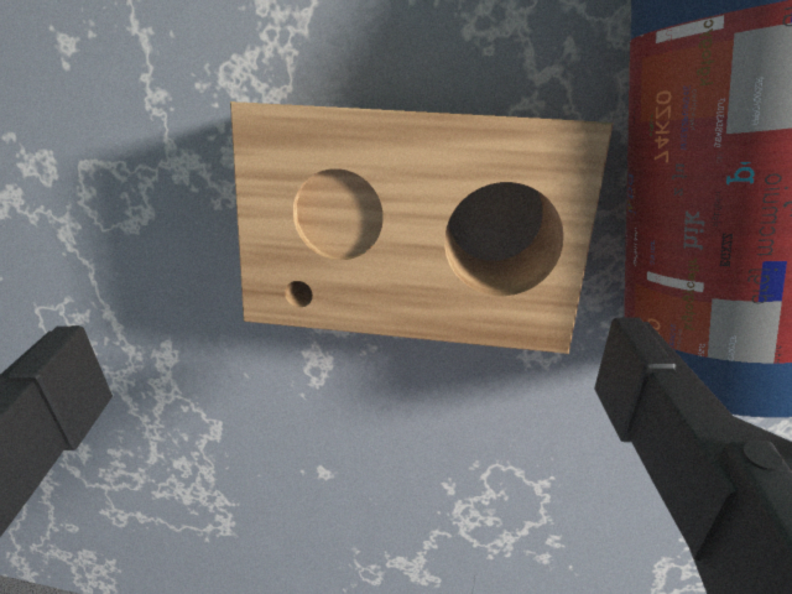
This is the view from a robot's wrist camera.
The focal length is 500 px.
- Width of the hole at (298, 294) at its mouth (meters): 0.008 m
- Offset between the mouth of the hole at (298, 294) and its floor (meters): 0.012 m
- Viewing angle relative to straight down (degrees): 21°
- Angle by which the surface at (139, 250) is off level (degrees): 0°
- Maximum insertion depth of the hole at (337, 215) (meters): 0.003 m
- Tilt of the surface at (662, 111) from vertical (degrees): 26°
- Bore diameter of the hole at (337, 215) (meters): 0.025 m
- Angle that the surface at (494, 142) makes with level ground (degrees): 0°
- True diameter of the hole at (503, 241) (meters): 0.031 m
